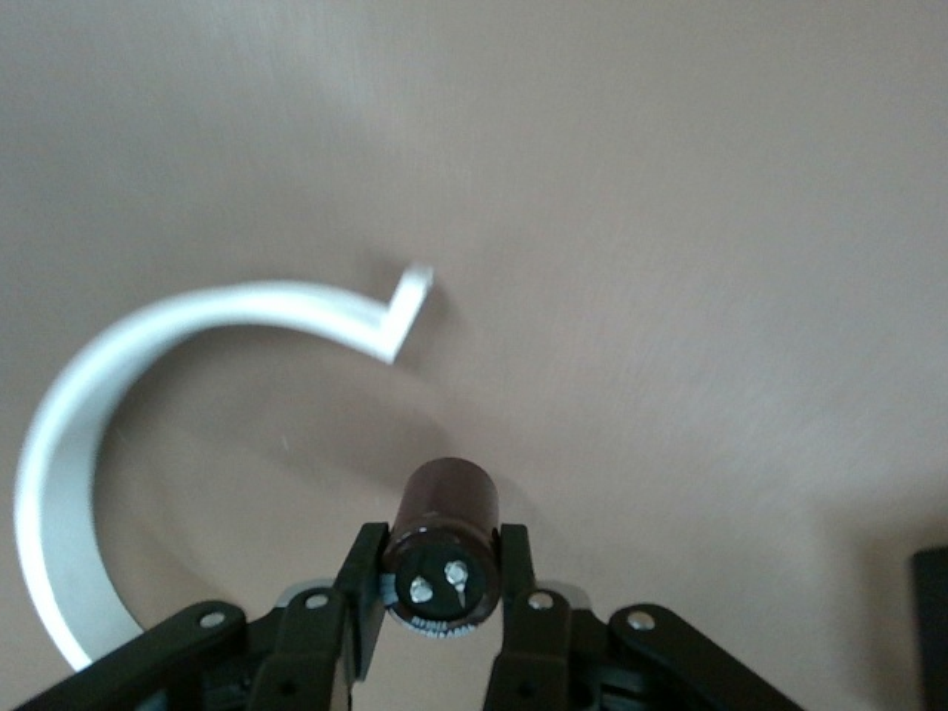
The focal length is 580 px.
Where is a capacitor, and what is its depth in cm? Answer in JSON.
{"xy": [439, 559], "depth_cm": 13.1}
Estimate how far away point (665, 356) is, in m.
0.189
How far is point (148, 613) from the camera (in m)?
0.204
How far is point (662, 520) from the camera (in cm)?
19.7
